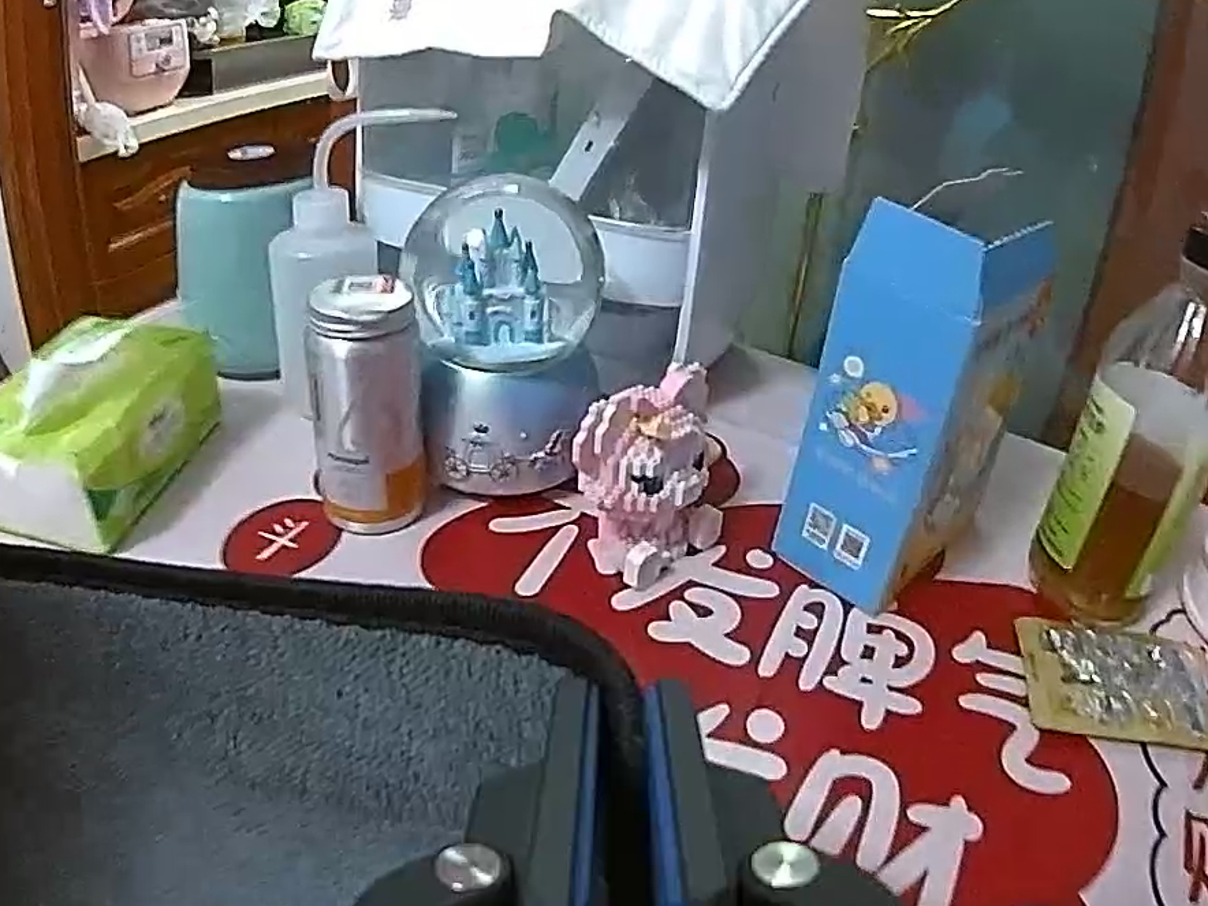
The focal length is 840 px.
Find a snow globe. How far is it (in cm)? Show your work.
Pixel: (504, 267)
Edge pixels: (491, 175), (534, 492)
Size in pixels = sqrt((534 - 491)**2 + (492 - 175)**2) = 320 px
Physical size ~ 15.5 cm
Depth = focal length * physical size / size in pixels = 840 * 15.5 / 320 = 40.7 cm
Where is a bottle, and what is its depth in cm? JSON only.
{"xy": [1164, 396], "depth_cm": 31.4}
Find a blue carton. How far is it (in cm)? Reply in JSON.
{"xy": [938, 316], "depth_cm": 29.5}
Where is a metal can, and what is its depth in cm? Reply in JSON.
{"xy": [360, 323], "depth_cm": 33.4}
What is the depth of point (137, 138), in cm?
113.6
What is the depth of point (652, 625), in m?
0.358
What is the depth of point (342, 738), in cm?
12.9
